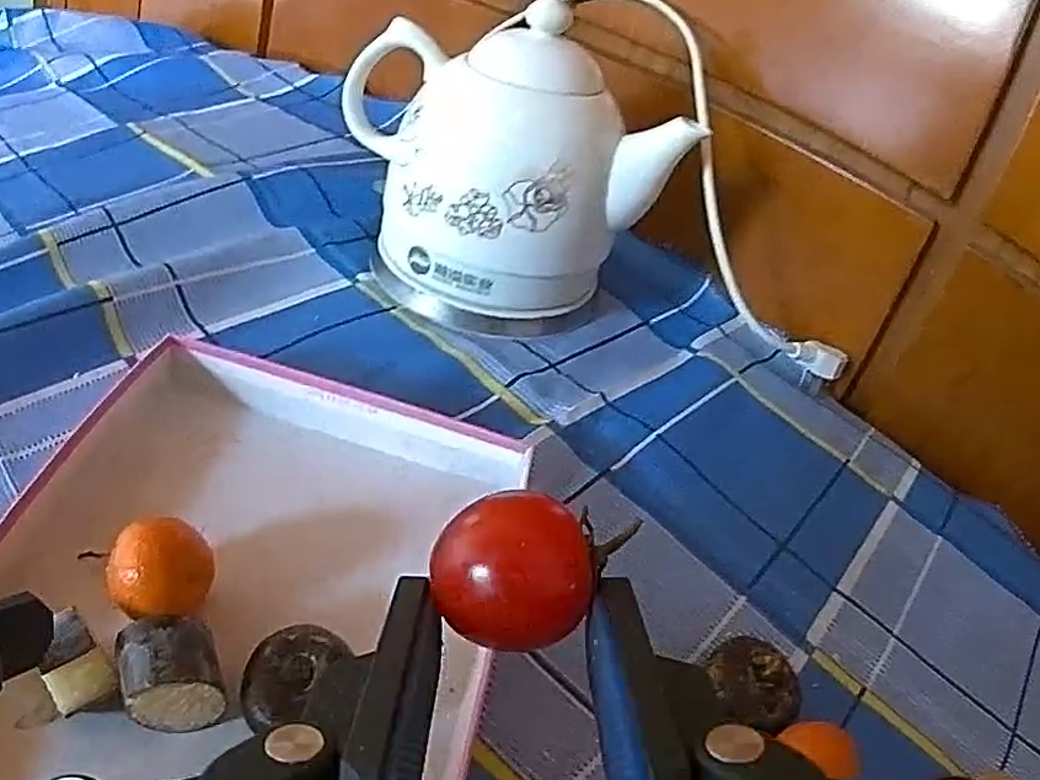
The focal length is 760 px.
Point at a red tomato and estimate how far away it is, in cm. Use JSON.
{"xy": [513, 572], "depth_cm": 10.8}
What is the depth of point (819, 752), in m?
0.251
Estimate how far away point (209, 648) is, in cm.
22.8
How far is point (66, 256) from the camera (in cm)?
40.9
